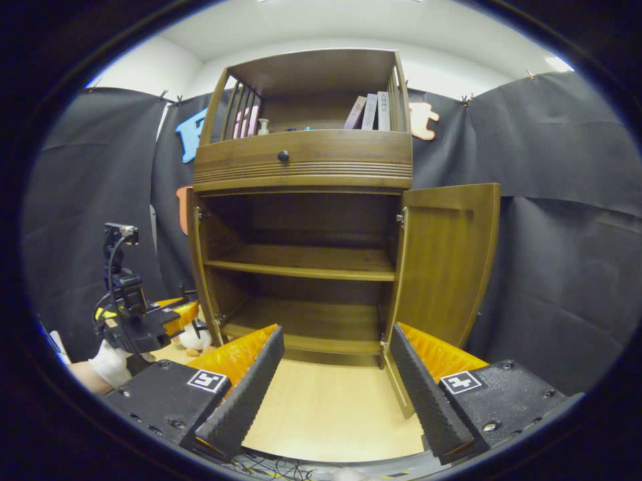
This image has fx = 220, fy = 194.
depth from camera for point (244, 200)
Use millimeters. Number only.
799
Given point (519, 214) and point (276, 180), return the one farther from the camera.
point (519, 214)
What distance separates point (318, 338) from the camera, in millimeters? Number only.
629
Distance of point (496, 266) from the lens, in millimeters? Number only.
784
